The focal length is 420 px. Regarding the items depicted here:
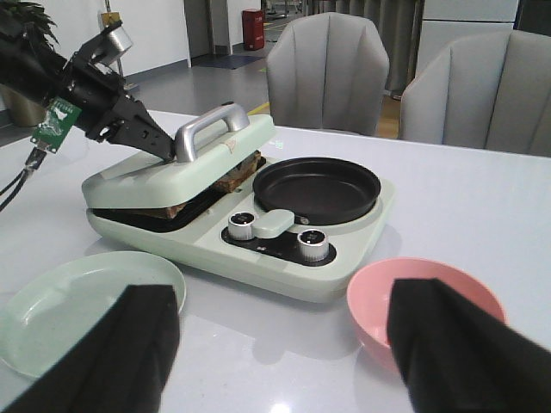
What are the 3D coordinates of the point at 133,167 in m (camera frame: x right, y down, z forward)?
(-0.171, -0.035, 0.518)

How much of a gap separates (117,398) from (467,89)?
1326 mm

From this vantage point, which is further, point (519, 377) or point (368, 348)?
point (368, 348)

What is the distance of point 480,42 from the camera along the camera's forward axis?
1.198 metres

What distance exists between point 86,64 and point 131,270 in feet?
0.774

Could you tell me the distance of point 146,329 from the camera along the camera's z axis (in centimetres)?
8.7

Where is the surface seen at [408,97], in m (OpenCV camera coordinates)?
(0.384, -0.281, 1.210)

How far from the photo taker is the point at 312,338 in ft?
1.372

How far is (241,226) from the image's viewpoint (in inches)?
17.94

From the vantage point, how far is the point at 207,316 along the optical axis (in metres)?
0.448

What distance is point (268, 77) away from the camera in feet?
5.694

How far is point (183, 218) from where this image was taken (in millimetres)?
512

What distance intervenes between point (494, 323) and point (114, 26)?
46.4cm

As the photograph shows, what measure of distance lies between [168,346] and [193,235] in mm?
389

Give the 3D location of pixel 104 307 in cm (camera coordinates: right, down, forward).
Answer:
(-18.0, 11.9, 45.7)

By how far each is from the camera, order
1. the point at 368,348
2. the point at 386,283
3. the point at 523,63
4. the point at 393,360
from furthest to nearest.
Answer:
the point at 523,63 > the point at 386,283 > the point at 368,348 > the point at 393,360

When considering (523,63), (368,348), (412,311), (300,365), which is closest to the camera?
(412,311)

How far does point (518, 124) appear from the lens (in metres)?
1.167

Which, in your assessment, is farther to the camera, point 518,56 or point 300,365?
point 518,56

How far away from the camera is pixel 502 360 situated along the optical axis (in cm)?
7.1

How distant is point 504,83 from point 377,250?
35.50 inches

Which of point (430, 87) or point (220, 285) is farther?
point (430, 87)

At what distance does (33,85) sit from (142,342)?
1.349 feet
